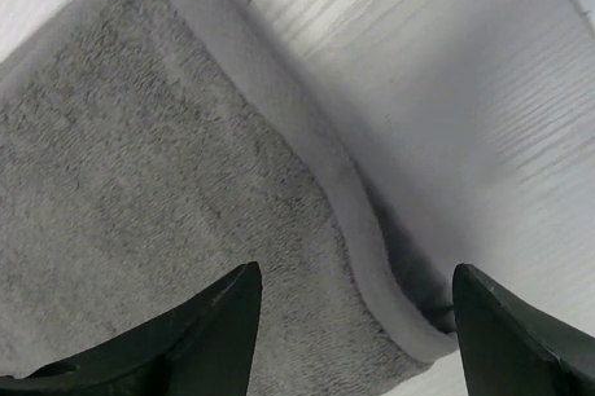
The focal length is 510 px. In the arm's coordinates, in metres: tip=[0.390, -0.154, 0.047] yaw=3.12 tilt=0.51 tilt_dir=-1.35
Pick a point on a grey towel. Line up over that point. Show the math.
Grey towel: pixel (140, 155)
Where the gripper would land: (370, 226)
Error right in the picture ≈ -0.084 m
Error up in the picture ≈ 0.023 m
Picture right, in the arm's axes = (cos(yaw), sin(yaw)) = (cos(3.12), sin(3.12)) = (-1.000, 0.022)
Picture up, in the arm's axes = (-sin(yaw), cos(yaw)) = (-0.022, -1.000)
Move = error right · picture right + error up · picture up = -0.084 · (-1.000, 0.022) + 0.023 · (-0.022, -1.000) = (0.083, -0.025) m
New position = tip + move = (0.390, -0.154) + (0.083, -0.025) = (0.473, -0.179) m
Length of the move = √(0.083² + (-0.025)²) = 0.087 m
Lined up before moving (within 0.02 m)? 0.087 ≥ 0.02, so no
